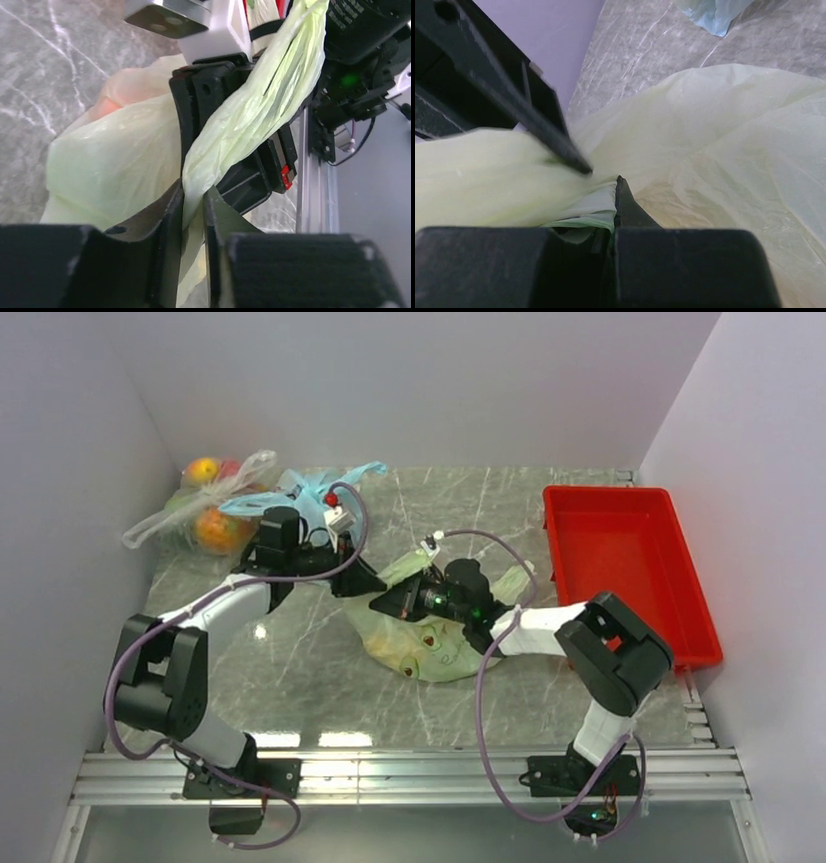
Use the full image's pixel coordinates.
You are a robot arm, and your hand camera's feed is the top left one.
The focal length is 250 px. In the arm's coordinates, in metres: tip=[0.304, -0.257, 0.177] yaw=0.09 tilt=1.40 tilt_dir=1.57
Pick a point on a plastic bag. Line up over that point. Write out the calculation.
Plastic bag: pixel (256, 109)
Spot straight below the gripper: (194, 185)
Error right in the picture: about 0.011 m
Error up in the picture: about 0.027 m
Picture right, in the arm's axes = (cos(yaw), sin(yaw)) = (cos(0.09), sin(0.09)) = (0.996, 0.090)
Picture up, in the arm's axes = (-sin(yaw), cos(yaw)) = (-0.090, 0.996)
Move = error right * picture right + error up * picture up = 0.011 * (0.996, 0.090) + 0.027 * (-0.090, 0.996) = (0.009, 0.028) m
Target = tip + move = (0.304, -0.257) + (0.009, 0.028) = (0.313, -0.229) m
Distance to move = sqrt(0.009^2 + 0.028^2) = 0.029 m
Already lined up (within 0.02 m)? 0.029 >= 0.02, so no
